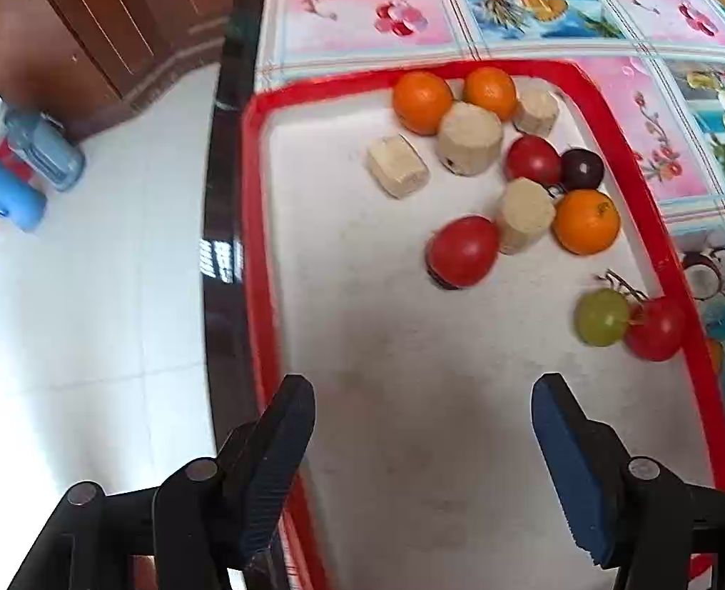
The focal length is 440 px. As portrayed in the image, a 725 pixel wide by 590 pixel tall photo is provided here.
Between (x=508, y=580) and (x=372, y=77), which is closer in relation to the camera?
(x=508, y=580)

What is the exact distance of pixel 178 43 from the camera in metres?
1.238

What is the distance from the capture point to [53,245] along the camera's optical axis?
1225mm

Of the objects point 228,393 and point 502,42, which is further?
point 502,42

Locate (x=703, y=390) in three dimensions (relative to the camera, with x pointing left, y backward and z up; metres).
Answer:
(-0.168, -0.167, -0.052)

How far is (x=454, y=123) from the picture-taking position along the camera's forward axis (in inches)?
8.22

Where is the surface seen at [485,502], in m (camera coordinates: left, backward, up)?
(-0.054, -0.181, -0.097)

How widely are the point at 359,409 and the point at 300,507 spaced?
0.054m

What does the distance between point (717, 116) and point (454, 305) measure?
0.862ft

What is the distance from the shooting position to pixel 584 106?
22.9 cm

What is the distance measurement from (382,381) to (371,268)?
0.056m

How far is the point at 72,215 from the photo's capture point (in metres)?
1.245

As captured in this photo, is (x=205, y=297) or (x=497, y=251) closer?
(x=497, y=251)

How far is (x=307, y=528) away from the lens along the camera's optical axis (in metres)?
0.173

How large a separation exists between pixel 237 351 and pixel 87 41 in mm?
1369

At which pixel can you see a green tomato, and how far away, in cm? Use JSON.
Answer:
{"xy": [601, 318], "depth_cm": 18.4}

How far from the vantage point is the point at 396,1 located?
0.974 ft

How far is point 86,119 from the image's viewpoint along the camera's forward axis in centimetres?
124.6

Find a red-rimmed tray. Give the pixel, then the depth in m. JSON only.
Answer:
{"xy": [430, 443], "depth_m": 0.193}
